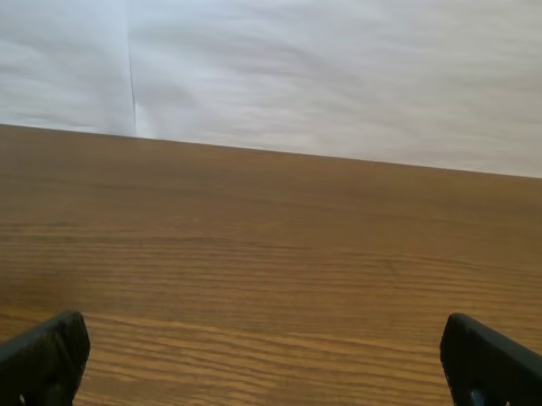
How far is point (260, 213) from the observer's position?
0.47 meters

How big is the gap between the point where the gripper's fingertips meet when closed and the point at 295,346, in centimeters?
21.8

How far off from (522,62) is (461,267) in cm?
36.1

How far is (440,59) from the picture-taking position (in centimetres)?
55.9

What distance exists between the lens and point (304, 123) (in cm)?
61.7

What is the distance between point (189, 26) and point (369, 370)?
1.664 feet

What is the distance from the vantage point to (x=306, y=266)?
15.29 inches

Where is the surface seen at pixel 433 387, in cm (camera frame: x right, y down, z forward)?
(12.3, 14.0, 27.9)

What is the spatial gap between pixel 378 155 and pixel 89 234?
1.549 ft

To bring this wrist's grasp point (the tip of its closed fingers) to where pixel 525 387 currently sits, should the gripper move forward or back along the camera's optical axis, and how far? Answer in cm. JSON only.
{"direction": "back", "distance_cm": 3.0}

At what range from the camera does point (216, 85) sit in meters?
0.59

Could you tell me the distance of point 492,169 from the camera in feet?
2.15

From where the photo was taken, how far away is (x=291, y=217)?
46.9 cm

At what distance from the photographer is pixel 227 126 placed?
0.62 metres

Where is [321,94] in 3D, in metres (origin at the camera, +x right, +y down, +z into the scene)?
(0.080, -0.173, 0.591)

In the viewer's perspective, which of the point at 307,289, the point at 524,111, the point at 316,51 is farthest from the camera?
the point at 524,111

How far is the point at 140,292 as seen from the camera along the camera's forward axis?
332mm

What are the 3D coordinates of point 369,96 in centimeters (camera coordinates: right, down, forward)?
(15.7, -16.9, 59.1)

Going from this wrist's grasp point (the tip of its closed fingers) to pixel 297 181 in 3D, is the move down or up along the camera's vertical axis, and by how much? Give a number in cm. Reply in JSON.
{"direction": "up", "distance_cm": 6.4}

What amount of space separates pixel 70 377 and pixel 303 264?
0.31 metres

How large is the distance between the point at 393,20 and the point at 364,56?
6.1 centimetres

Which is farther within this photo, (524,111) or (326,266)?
(524,111)

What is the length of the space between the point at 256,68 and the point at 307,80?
0.267 feet

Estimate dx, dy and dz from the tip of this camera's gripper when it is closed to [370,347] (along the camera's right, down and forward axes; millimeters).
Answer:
(84, 89, 207)

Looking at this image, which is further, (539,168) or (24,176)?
(539,168)

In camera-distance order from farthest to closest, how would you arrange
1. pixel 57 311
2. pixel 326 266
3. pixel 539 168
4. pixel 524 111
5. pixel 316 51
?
pixel 539 168 → pixel 524 111 → pixel 316 51 → pixel 326 266 → pixel 57 311

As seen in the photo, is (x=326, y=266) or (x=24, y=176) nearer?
(x=326, y=266)
